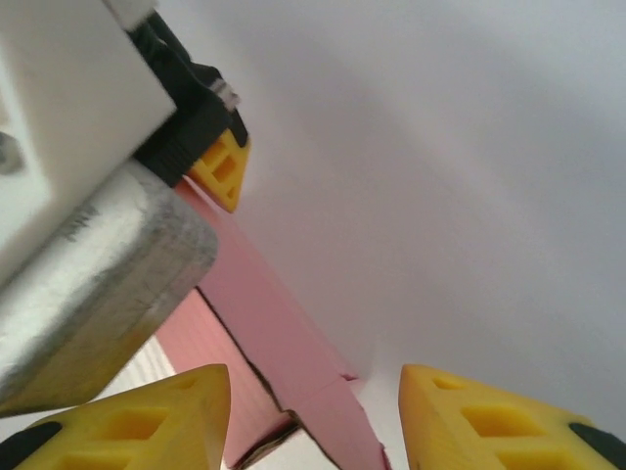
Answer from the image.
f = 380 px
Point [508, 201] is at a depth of 0.24 m.
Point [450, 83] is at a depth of 0.28 m.
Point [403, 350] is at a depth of 0.21 m.
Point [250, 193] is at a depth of 0.27 m.
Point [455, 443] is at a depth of 0.06 m.
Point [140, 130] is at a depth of 0.06 m.
